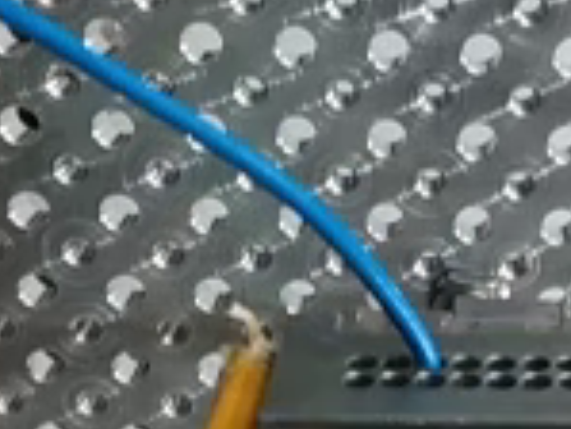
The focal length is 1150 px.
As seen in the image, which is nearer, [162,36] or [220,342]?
[162,36]

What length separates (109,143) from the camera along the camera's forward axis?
264 mm

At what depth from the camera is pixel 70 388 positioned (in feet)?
0.949

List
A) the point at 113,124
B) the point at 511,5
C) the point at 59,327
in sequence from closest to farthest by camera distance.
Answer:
the point at 511,5, the point at 113,124, the point at 59,327

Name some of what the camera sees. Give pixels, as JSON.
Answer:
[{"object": "dark grey connector", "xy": [461, 404]}, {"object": "blue cable", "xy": [78, 59]}]

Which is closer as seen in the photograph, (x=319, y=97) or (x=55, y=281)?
(x=319, y=97)

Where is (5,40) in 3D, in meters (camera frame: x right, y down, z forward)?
(-0.059, -0.037, 0.258)

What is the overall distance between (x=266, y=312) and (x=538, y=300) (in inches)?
2.53

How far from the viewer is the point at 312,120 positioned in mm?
256

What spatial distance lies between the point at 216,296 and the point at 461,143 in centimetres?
6.9

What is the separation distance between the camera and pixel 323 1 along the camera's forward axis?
0.806ft

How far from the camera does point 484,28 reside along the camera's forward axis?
0.244 meters

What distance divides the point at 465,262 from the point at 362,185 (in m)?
0.030

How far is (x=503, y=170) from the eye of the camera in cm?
25.5

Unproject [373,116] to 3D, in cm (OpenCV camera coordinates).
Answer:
(1.9, -2.2, 25.4)

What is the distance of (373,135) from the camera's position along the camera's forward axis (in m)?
0.257

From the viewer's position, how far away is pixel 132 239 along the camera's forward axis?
0.893 ft

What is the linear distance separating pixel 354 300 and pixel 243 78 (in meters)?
0.058
